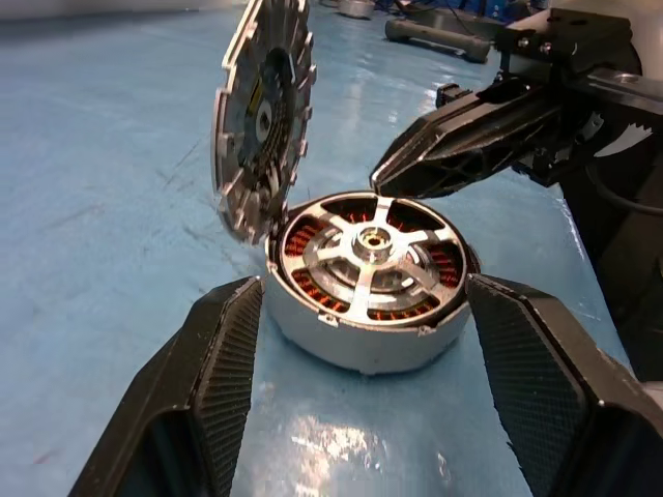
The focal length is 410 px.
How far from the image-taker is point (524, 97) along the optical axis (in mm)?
155

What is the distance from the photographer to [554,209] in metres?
0.309

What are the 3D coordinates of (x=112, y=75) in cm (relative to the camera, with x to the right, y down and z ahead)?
(-22.2, -18.0, 40.7)

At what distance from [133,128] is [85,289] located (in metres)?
0.183

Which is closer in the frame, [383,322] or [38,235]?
[383,322]

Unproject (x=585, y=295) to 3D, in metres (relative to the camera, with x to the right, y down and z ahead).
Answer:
(0.141, 0.024, 0.226)

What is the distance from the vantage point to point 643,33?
15.4 cm

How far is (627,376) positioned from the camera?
6.4 centimetres

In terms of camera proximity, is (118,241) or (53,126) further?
(53,126)

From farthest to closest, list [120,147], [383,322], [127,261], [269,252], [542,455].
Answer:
[120,147] > [127,261] > [269,252] > [383,322] > [542,455]

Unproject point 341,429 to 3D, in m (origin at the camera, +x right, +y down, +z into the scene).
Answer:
(0.003, 0.062, 0.143)

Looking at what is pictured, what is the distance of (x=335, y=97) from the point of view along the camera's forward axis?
45.3 cm

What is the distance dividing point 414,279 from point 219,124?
0.095 meters

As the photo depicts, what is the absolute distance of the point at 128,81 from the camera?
0.398 m

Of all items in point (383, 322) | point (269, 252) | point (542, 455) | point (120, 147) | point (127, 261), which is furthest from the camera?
point (120, 147)

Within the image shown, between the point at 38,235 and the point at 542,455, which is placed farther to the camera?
the point at 38,235

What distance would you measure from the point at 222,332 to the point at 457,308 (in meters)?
0.105

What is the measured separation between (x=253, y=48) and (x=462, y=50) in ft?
2.342

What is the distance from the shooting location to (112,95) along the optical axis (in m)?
0.362

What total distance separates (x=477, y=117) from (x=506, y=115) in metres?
0.013

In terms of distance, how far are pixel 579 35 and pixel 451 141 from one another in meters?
0.059

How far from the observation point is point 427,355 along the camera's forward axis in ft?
0.511

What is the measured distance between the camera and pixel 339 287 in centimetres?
15.9
